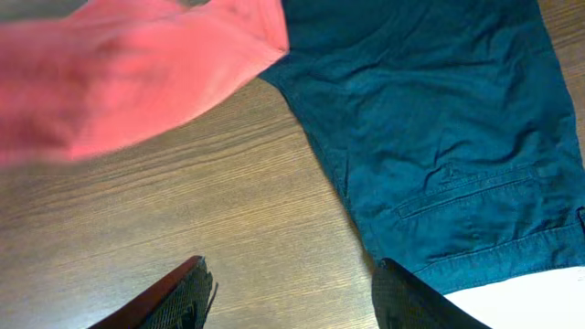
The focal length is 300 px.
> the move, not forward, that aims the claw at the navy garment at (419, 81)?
5.4 inches right and 0.8 inches up
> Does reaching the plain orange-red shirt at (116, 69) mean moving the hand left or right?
left
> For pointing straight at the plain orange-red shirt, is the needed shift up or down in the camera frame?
up
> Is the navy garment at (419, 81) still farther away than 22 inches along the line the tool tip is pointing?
no
